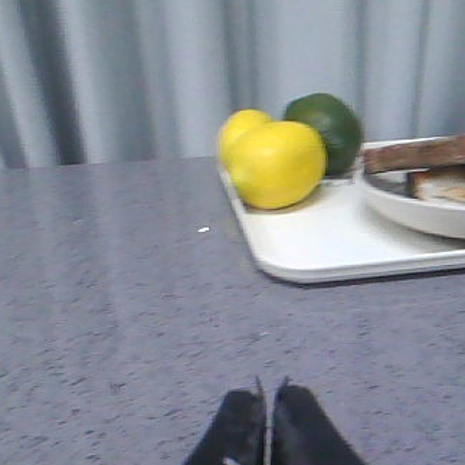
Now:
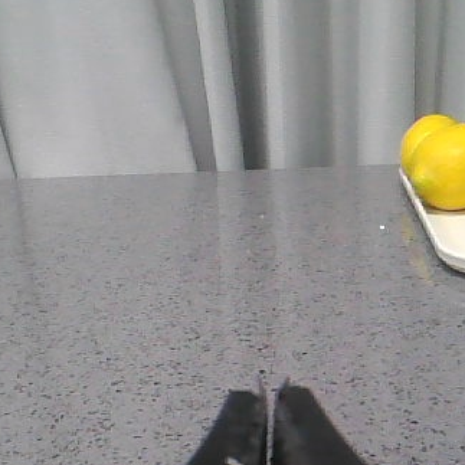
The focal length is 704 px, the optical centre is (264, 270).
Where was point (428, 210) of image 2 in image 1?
[248, 210]
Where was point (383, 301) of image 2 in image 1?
[204, 317]
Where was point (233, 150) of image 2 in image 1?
[44, 144]
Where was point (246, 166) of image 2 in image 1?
[61, 160]
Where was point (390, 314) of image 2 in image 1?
[212, 332]
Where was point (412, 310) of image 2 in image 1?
[233, 325]
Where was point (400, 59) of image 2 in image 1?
[214, 50]
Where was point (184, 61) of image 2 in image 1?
out of view
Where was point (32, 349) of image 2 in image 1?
out of view
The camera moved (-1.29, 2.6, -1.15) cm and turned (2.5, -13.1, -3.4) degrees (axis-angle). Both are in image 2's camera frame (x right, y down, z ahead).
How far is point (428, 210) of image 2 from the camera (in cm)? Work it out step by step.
In image 1: (248, 210)
Lens distortion: small
Corrected for the turn = (248, 210) rotated by (-2.5, 13.1, 3.4) degrees = (414, 244)
Shift in y = 244 - 210 = 34 px
Pixels from centre = 244 - 270 = -26 px
Depth = (focal length * move down - pixels from centre * move ahead) / shift = (704 * 2.6 - (-26) * (-1.15)) / 34 = (1830.4 - 29.9) / 34 = 1800.5 / 34 = 53.0 cm
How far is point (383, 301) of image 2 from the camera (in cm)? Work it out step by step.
In image 1: (204, 317)
Lens distortion: small
Corrected for the turn = (204, 317) rotated by (-2.5, 13.1, 3.4) degrees = (362, 350)
Shift in y = 350 - 301 = 49 px
Pixels from centre = 350 - 270 = 80 px
Depth = (focal length * move down - pixels from centre * move ahead) / shift = (704 * 2.6 - 80 * (-1.15)) / 49 = (1830.4 - (-92)) / 49 = 1922.4 / 49 = 39.2 cm
